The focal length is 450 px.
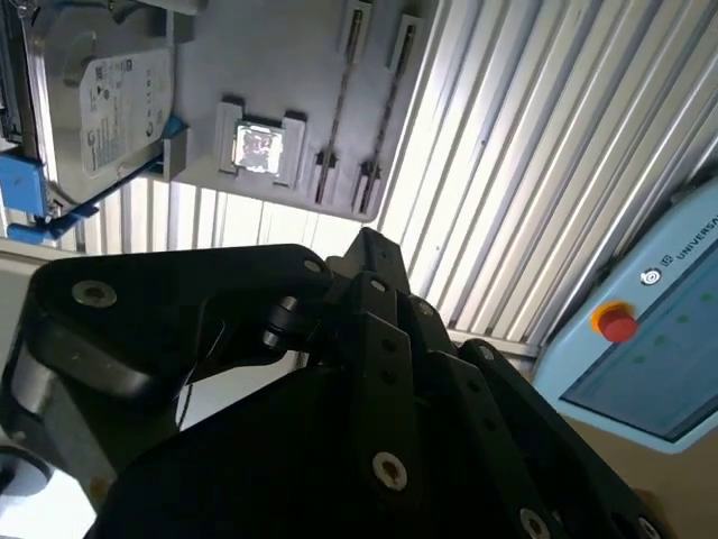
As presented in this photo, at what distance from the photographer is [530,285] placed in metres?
0.423

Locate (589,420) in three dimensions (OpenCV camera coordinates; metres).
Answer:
(0.247, 0.162, 0.471)

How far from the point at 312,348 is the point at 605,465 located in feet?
0.225

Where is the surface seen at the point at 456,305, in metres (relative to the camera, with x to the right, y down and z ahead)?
(0.096, 0.036, 0.434)

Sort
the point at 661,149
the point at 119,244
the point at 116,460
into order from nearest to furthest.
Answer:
1. the point at 116,460
2. the point at 661,149
3. the point at 119,244

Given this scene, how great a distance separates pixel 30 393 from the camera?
7.0 centimetres

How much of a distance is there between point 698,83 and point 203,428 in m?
0.416

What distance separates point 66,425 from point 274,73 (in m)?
0.300

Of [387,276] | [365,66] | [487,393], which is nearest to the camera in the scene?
[487,393]

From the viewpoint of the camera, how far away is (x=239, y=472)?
2.40 inches

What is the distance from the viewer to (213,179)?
14.05 inches

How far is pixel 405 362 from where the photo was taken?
3.53 inches

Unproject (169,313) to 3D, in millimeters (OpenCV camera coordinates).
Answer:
(-33, 8, 78)

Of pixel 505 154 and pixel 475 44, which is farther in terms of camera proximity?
pixel 505 154

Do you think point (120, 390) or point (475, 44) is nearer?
point (120, 390)

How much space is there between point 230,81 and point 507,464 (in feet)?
1.052

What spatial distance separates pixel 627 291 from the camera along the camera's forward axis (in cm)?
38.6

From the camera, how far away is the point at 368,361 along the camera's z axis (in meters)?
0.083

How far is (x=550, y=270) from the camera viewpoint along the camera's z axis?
0.412 m

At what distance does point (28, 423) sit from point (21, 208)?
0.588ft

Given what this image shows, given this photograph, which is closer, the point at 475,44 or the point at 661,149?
the point at 475,44

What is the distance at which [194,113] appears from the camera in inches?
13.04

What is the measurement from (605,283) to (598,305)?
0.021 meters
